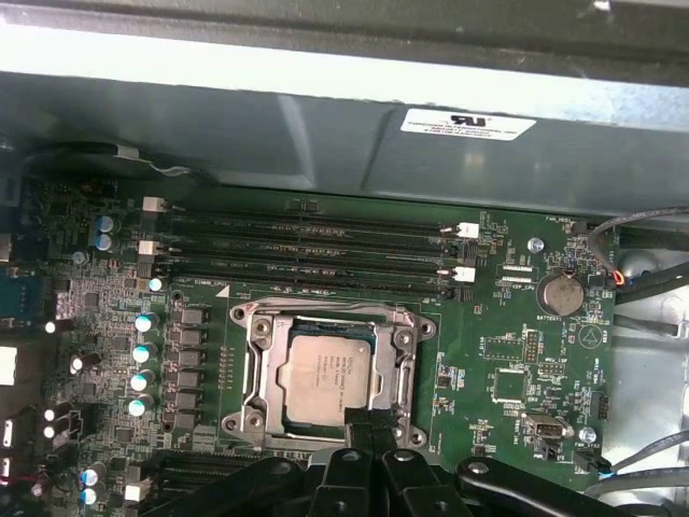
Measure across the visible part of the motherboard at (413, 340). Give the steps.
Real size ≈ 28.6 cm
Edge pixels: (56, 348), (611, 337)
Size in the image = sqrt((611 - 56)^2 + (348 - 337)^2) = 555 px
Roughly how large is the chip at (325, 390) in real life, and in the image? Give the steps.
Real size ≈ 4.4 cm
Edge pixels: (322, 424), (330, 336)
Size in the image = sqrt((330 - 322)^2 + (424 - 336)^2) = 88 px
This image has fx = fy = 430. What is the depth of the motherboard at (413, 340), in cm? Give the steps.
Distance = focal length * real size / size in the image = 430 * 28.6 / 555 = 22.2 cm
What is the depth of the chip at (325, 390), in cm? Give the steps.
Distance = focal length * real size / size in the image = 430 * 4.4 / 88 = 21.5 cm
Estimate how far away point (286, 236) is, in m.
0.21
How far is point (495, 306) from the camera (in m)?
0.22
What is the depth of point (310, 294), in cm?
21.7
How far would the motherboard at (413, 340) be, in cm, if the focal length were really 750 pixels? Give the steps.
Distance = focal length * real size / size in the image = 750 * 28.6 / 555 = 38.6 cm
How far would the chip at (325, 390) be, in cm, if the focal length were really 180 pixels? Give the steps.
Distance = focal length * real size / size in the image = 180 * 4.4 / 88 = 9.0 cm
